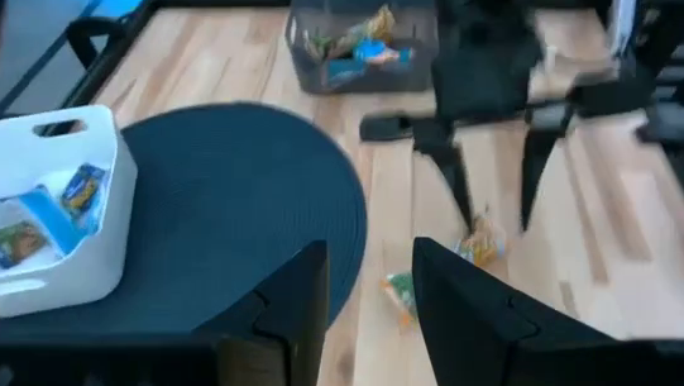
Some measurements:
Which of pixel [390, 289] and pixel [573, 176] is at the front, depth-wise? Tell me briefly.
I'd say pixel [390, 289].

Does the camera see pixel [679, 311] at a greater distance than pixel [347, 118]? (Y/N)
N

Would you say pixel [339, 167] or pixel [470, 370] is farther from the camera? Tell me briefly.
Pixel [339, 167], it's more distant.

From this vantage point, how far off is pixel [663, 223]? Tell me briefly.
Somewhere near 406 millimetres.

